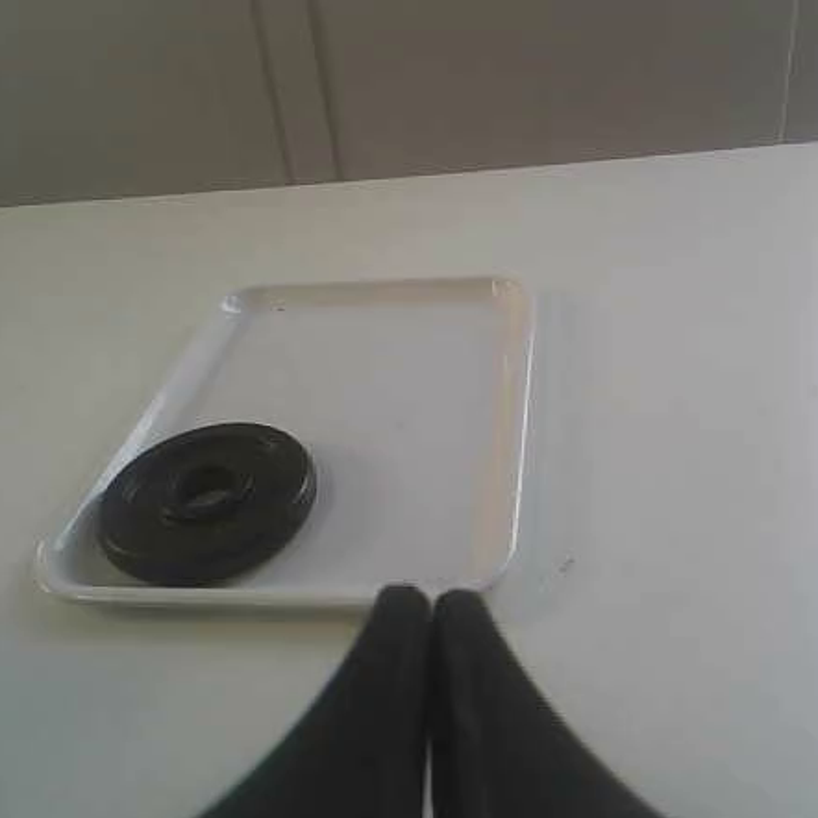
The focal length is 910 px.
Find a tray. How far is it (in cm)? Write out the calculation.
Location: (398, 378)
Edges: (123, 443), (522, 443)
Apparent size = 522 - 123 = 399 px
Real size ≈ 19.7 cm
Depth = focal length × real size / apparent size = 910 × 19.7 / 399 = 44.9 cm
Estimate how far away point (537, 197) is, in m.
0.643
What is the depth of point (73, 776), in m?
0.305
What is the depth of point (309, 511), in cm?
39.9
